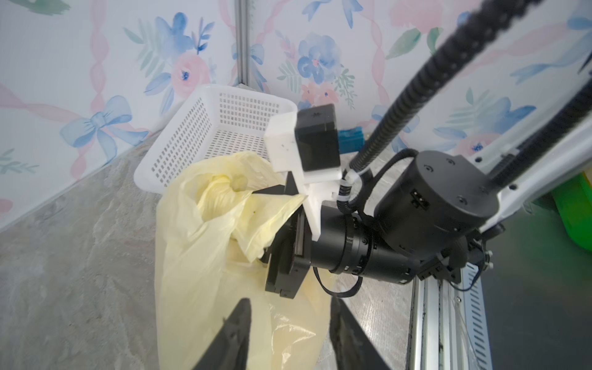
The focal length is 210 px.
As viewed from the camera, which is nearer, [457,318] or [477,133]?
[457,318]

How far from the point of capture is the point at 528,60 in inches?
18.56

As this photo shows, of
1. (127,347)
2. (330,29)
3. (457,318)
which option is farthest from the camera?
(330,29)

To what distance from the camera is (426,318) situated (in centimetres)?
38.5

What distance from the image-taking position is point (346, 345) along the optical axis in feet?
0.232

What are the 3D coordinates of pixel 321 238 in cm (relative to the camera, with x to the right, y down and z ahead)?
(2.5, 3.9, 17.2)

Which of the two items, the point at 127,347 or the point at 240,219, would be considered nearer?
the point at 240,219

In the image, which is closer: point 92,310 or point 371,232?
point 371,232

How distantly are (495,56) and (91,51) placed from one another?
873mm

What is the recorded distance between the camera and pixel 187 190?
17.2 cm

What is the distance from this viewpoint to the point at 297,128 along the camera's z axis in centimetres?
12.0

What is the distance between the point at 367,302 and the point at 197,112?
54.7cm

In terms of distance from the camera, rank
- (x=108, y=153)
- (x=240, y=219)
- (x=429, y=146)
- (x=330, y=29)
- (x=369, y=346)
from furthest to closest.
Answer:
(x=429, y=146)
(x=330, y=29)
(x=108, y=153)
(x=240, y=219)
(x=369, y=346)

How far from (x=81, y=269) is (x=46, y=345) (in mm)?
100

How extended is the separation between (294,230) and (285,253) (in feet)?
0.067

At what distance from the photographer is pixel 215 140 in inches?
22.30

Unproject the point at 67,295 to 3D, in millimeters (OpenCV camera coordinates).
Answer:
(-350, 156, 321)

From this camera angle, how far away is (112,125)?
0.480 meters

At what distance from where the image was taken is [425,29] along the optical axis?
1.676 feet

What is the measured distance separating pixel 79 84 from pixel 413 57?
76.4 centimetres

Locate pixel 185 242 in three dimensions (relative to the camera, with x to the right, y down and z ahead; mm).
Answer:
(-76, 37, 149)

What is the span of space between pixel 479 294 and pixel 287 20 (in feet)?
2.678

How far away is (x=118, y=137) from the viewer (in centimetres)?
50.1
